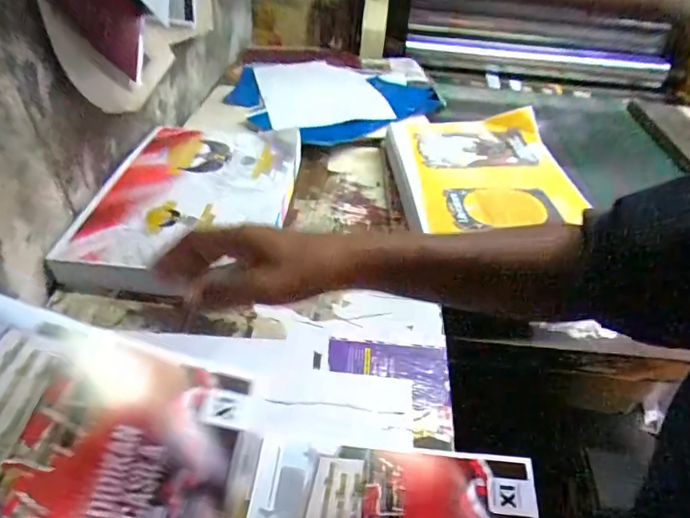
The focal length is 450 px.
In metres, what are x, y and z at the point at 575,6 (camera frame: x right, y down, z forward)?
(1.014, -1.108, 1.985)

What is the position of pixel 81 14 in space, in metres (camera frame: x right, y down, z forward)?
(-0.410, -0.380, 0.701)

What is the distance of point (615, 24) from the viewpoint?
6.160 ft

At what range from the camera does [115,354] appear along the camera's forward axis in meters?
0.472

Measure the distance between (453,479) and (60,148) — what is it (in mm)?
748

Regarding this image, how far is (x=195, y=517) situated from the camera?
41.7cm

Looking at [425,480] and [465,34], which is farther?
[465,34]

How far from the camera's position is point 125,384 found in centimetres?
46.0

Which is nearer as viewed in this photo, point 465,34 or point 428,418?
point 428,418

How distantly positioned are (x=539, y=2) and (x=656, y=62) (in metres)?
0.567

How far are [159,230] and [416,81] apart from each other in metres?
1.199

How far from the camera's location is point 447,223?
1.039 meters

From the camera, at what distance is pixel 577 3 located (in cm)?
194.9

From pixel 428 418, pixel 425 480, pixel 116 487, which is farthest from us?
pixel 428 418

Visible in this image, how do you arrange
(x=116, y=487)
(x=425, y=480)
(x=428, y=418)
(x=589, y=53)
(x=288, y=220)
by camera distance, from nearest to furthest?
(x=116, y=487)
(x=425, y=480)
(x=428, y=418)
(x=288, y=220)
(x=589, y=53)

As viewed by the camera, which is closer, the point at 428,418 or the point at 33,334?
the point at 33,334

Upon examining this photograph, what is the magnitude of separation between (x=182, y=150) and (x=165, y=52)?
22.6cm

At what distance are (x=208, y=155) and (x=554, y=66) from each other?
1.699 metres

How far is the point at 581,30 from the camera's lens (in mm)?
2009

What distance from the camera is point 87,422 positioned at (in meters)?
0.420

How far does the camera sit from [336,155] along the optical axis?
1070 millimetres

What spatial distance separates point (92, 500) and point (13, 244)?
408mm

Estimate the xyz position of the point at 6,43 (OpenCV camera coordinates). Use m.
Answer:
(-0.428, -0.272, 0.571)
